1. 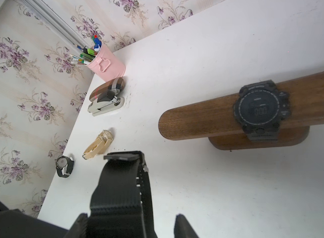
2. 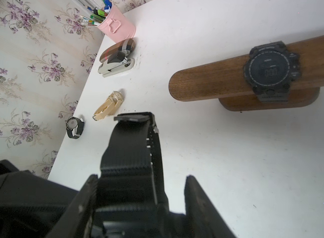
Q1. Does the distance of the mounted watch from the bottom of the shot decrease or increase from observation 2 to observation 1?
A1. decrease

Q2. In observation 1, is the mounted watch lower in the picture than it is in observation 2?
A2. yes

